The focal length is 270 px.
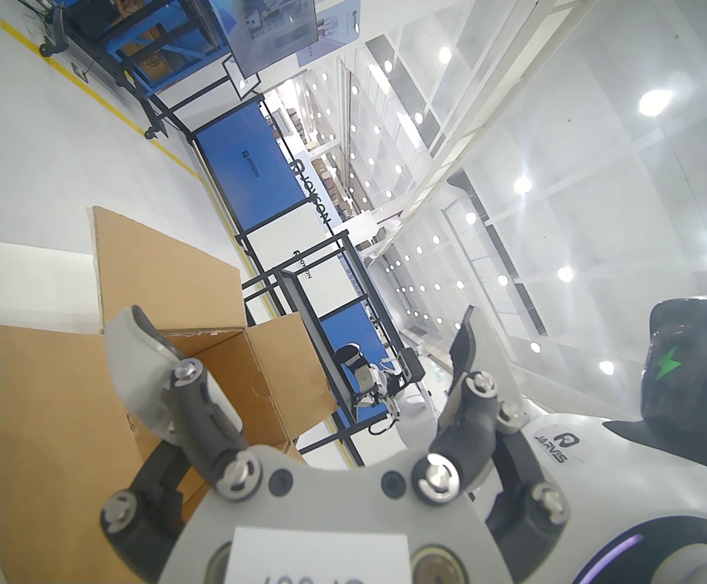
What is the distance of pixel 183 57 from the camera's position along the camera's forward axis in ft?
7.840

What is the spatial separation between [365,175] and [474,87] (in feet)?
9.818

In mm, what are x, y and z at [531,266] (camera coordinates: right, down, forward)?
(3968, -623, 5289)

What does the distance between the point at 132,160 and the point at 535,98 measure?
5.562 meters

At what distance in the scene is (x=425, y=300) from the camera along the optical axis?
7.259 metres

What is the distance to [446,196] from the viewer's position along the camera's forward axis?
20.192ft

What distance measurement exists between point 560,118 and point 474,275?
3.486m

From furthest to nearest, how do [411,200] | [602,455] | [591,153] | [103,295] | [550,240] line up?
1. [411,200]
2. [550,240]
3. [591,153]
4. [602,455]
5. [103,295]

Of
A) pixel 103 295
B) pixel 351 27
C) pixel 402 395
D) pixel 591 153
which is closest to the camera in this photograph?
pixel 103 295

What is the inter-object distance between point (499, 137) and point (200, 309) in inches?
240.77

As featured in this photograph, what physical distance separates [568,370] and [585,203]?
11.425 feet

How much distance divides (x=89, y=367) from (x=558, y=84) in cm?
583.6

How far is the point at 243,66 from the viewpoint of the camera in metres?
2.265

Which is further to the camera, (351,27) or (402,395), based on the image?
(351,27)

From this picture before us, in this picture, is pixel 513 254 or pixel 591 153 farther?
pixel 513 254

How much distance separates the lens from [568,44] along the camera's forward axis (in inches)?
127.66

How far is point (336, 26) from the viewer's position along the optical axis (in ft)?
9.116

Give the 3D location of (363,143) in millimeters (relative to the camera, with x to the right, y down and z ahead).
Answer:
(632, -3740, 6387)

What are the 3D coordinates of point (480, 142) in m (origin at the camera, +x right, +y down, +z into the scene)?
(2.793, -3.011, 5.019)

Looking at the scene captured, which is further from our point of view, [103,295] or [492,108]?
[492,108]

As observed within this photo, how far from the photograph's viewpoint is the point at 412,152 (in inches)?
235.77

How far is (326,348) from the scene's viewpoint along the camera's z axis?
141.9cm

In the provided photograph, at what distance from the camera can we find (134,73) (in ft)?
7.105
